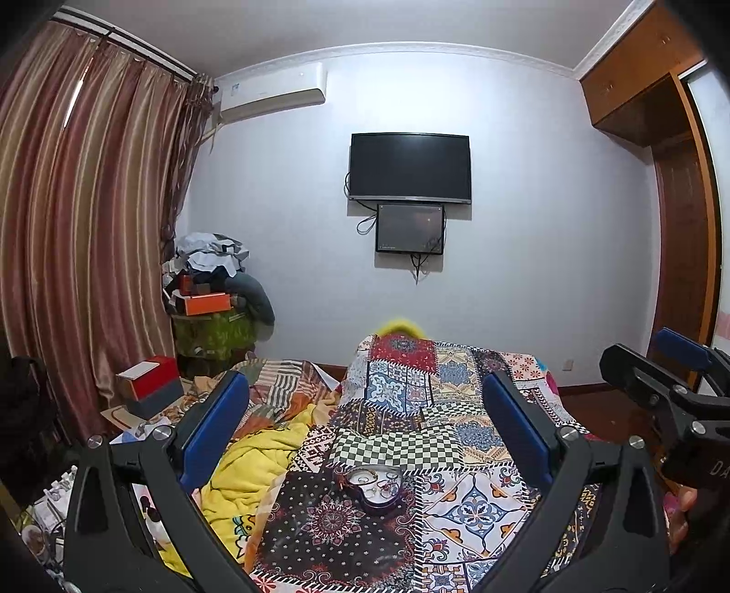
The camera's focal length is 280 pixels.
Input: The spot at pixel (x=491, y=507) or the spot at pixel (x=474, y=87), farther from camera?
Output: the spot at pixel (x=474, y=87)
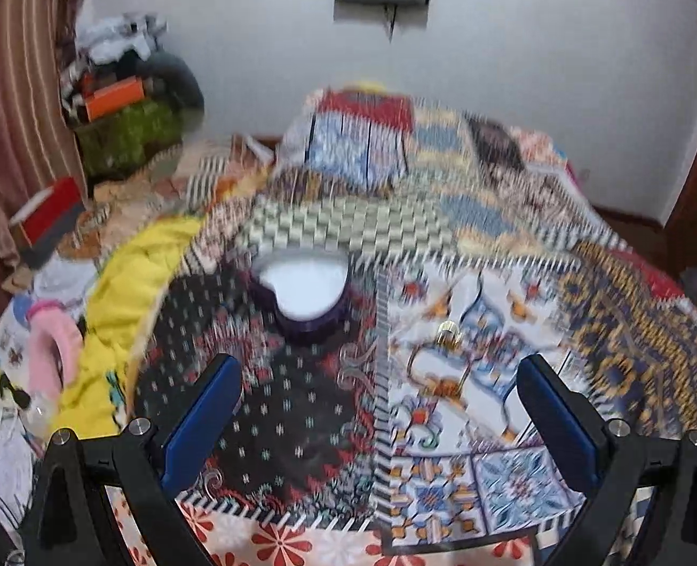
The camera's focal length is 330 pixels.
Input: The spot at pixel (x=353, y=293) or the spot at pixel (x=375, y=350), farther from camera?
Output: the spot at pixel (x=353, y=293)
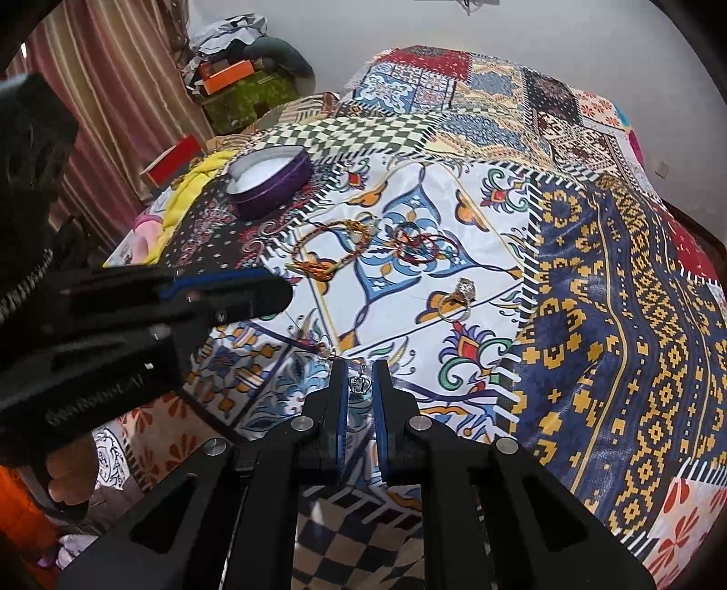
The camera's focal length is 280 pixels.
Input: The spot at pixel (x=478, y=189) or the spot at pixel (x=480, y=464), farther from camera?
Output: the spot at pixel (x=478, y=189)
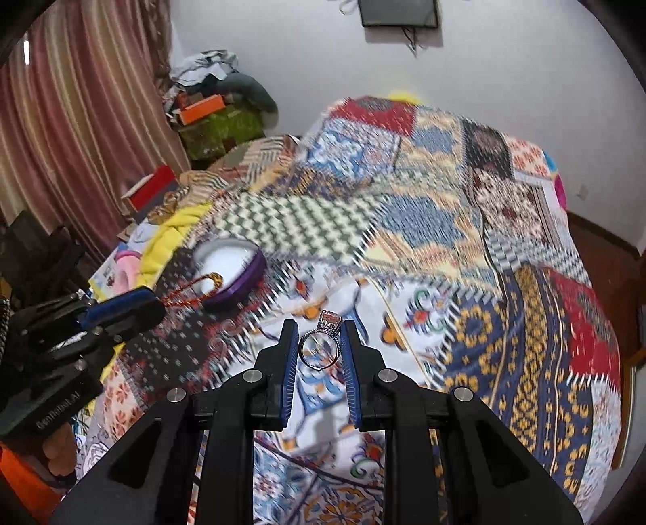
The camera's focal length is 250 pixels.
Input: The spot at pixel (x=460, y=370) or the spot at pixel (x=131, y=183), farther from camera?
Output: the spot at pixel (x=131, y=183)
